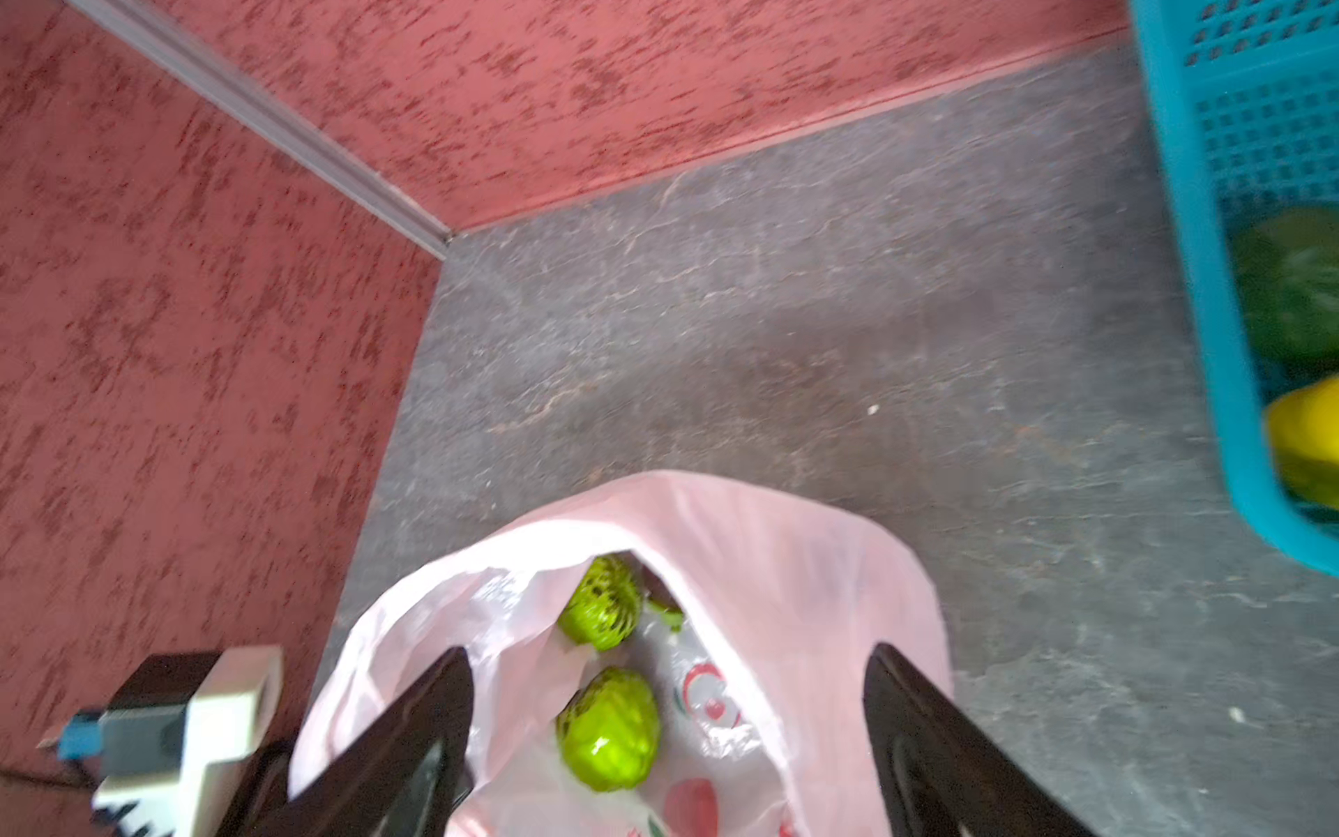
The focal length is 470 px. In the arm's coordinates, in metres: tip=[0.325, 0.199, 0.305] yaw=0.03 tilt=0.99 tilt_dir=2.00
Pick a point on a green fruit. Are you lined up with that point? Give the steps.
Green fruit: pixel (607, 725)
Spot straight below the gripper: (790, 651)
Gap right in the image ~ -0.175 m
Gap up in the image ~ -0.051 m
Image right, in the arm's axes = (cos(yaw), sin(yaw)) = (cos(0.03), sin(0.03)) = (1.000, 0.030)
Image up, in the arm's axes = (-sin(yaw), cos(yaw)) = (-0.030, 1.000)
Move = gap right * image right + gap up * image up = -0.175 * (1.000, 0.030) + (-0.051) * (-0.030, 1.000) = (-0.173, -0.056) m
Target = tip + move = (0.325, 0.199) + (-0.173, -0.056) = (0.152, 0.143) m
Length of the move = sqrt((-0.173)**2 + (-0.056)**2) = 0.182 m
Lined up (within 0.02 m)? 0.182 >= 0.02, so no
